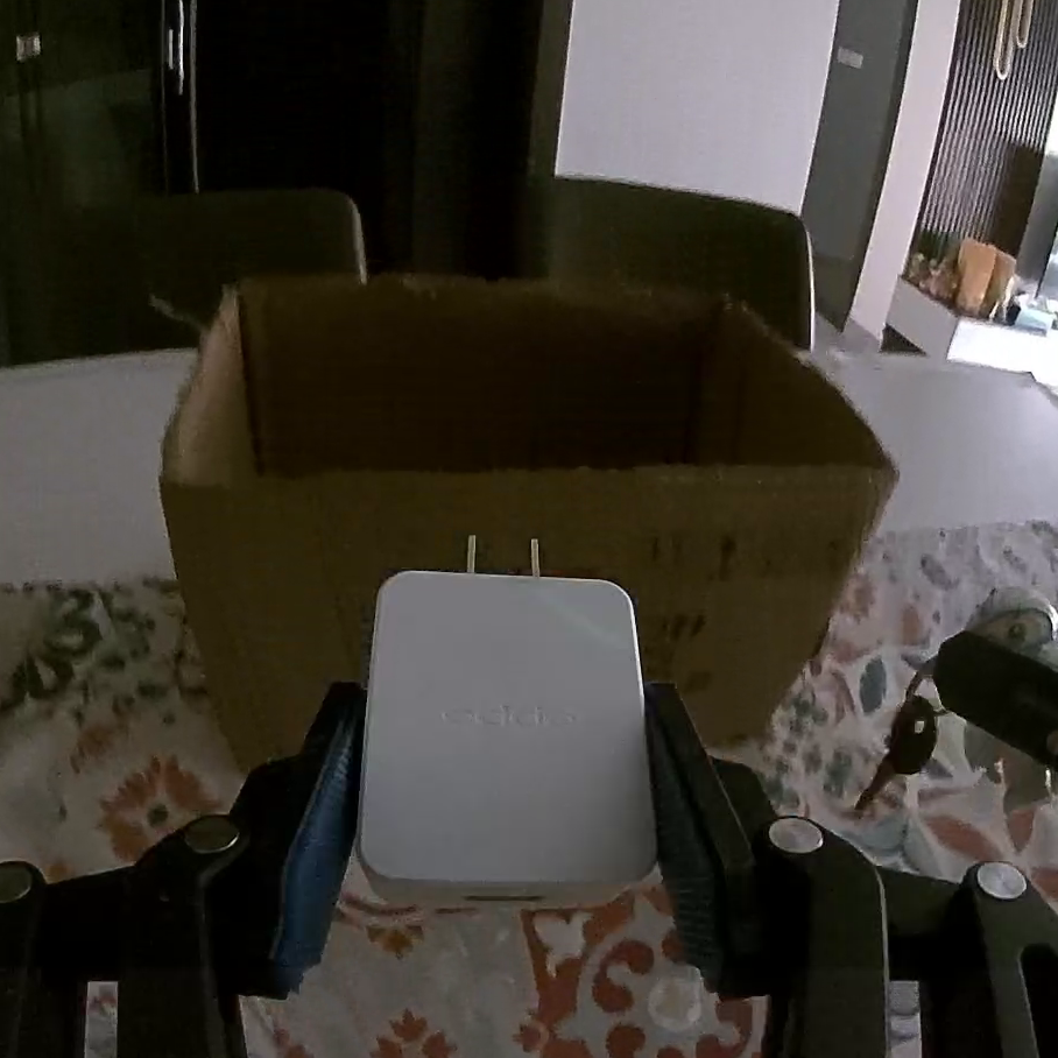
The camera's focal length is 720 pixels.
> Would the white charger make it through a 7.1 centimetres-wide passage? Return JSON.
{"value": true}
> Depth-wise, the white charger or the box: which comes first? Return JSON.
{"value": "white charger"}
